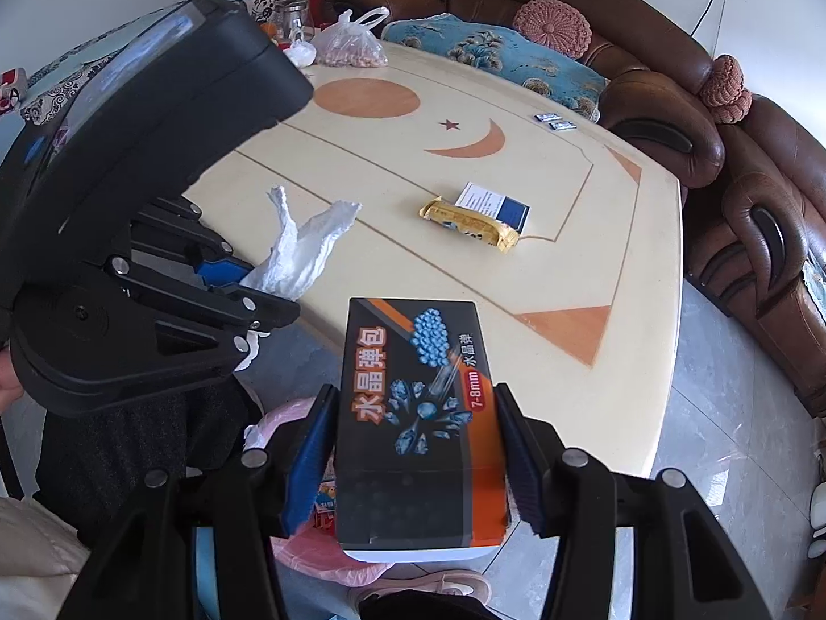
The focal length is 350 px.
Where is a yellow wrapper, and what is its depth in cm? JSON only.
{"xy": [470, 223], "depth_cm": 37.6}
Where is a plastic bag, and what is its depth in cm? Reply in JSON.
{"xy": [347, 43], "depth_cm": 65.2}
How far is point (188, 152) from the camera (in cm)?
6.6
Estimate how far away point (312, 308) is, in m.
0.332
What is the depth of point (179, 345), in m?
0.101
